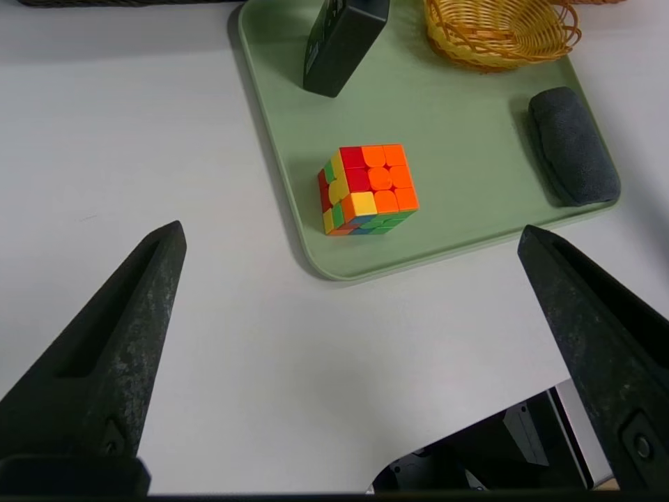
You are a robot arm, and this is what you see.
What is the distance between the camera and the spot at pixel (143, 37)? ~36.5 centimetres
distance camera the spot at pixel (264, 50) ~39.9 centimetres
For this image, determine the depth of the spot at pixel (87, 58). ~34.4 centimetres
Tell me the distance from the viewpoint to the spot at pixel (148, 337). ~9.3 centimetres
